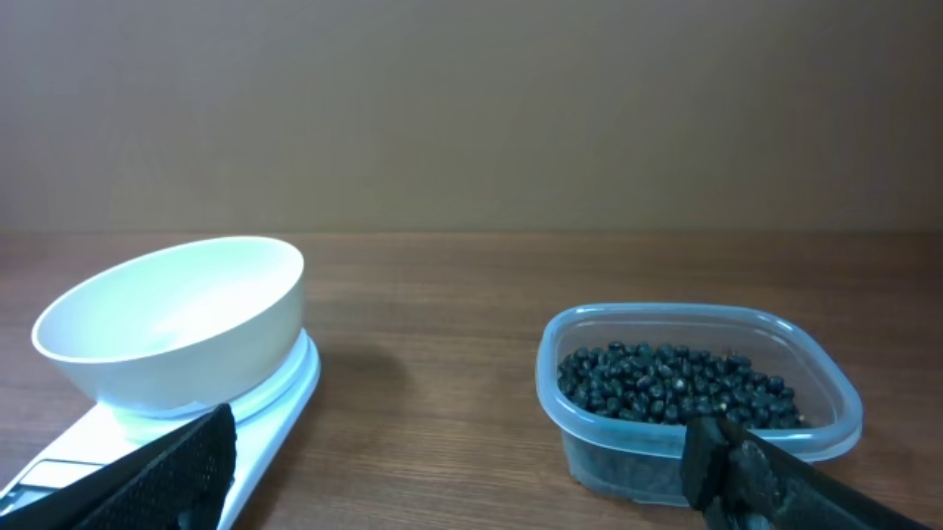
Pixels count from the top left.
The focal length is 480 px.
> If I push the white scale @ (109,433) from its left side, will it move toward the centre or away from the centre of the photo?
Toward the centre.
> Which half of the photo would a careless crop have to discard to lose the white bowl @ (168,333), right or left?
Left.
